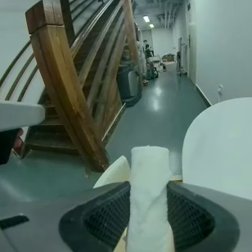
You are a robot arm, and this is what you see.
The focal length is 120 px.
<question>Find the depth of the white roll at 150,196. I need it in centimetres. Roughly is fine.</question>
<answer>about 9cm</answer>
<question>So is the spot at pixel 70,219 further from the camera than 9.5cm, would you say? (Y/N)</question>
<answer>N</answer>
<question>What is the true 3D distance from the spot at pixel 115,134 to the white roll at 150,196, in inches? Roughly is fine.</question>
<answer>about 58in</answer>
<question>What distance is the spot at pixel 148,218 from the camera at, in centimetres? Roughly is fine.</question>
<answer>about 9cm</answer>
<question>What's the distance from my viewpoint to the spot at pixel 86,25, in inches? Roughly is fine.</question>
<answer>about 36in</answer>
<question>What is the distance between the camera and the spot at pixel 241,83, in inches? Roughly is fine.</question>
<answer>about 28in</answer>
